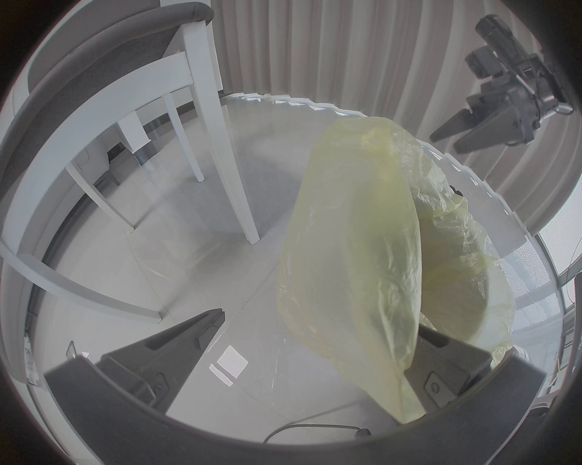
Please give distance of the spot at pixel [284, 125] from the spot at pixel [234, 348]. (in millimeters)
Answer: 1062
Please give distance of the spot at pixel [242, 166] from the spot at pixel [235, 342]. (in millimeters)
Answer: 617
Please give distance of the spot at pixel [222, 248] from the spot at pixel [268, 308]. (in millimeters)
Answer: 206
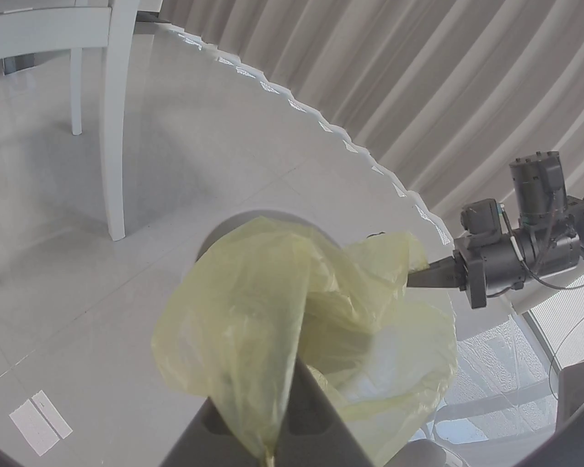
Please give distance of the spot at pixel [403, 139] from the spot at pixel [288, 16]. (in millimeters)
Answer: 976
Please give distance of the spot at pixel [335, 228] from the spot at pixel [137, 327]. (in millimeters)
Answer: 612
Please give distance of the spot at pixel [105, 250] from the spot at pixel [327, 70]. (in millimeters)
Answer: 1350
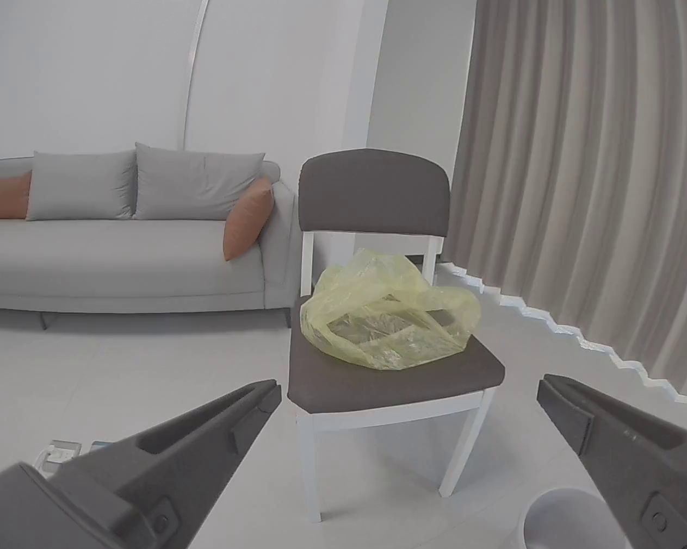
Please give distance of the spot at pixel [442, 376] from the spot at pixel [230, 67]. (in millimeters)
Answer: 1900
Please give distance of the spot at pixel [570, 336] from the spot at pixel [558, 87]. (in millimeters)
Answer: 1590
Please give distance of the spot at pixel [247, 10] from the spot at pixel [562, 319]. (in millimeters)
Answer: 2699
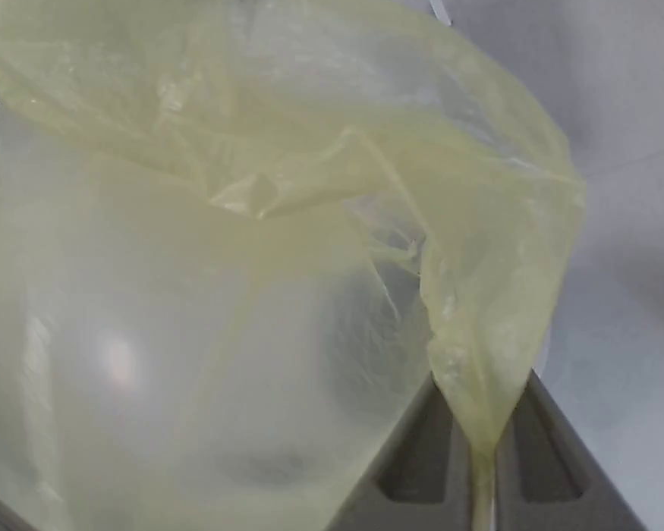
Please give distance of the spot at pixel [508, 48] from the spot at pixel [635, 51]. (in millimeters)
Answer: 256
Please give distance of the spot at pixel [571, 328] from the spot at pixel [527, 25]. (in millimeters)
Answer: 608
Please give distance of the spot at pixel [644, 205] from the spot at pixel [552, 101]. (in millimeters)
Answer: 250
